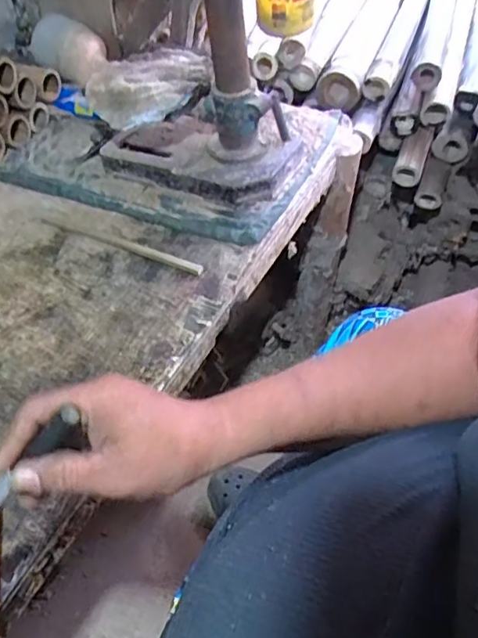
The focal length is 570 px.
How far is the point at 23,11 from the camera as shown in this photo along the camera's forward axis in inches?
42.22

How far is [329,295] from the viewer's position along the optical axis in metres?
1.13

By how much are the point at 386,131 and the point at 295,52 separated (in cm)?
23.2

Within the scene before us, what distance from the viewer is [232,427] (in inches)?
14.21

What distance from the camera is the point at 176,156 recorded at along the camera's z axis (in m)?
0.81

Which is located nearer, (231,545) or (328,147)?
(231,545)

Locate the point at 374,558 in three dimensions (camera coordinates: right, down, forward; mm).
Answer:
(69, 122, 291)

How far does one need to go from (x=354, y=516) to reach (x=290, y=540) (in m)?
0.04

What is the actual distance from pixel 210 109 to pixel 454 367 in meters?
0.53

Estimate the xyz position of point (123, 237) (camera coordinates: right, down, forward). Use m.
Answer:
(-0.158, -0.112, 0.780)

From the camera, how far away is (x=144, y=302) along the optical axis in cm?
68.9

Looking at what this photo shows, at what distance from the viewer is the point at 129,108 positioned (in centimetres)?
74.6

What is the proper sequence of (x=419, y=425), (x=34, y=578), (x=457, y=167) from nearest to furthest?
(x=419, y=425), (x=34, y=578), (x=457, y=167)

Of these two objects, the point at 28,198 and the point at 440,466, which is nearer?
the point at 440,466

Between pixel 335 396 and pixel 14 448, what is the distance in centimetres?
20.8

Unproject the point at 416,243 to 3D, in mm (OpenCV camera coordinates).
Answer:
(375, -160, 1221)

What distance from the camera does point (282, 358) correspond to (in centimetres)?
128.0

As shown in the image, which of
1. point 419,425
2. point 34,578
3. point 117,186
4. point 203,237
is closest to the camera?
point 419,425

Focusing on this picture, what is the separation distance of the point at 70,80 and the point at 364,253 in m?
0.67

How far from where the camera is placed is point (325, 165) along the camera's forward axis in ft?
2.82

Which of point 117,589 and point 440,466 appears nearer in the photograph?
point 440,466

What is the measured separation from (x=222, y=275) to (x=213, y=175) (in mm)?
158

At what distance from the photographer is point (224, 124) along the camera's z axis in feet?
2.52
